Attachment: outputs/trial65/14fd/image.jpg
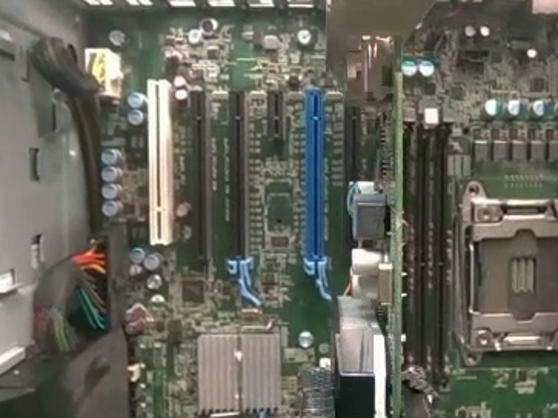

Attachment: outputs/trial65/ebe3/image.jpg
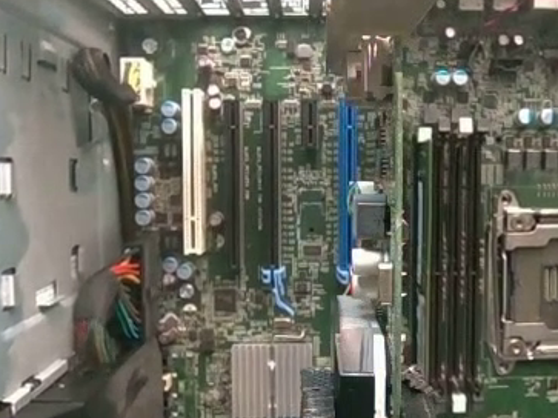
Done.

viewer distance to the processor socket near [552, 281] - 32.3 cm
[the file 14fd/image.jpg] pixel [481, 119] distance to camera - 32.2 cm
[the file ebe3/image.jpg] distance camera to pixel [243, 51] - 32.7 cm
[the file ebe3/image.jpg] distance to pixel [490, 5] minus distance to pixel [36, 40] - 7.0 cm
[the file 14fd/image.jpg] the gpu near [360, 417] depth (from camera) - 11.9 cm
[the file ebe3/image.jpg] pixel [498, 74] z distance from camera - 31.9 cm
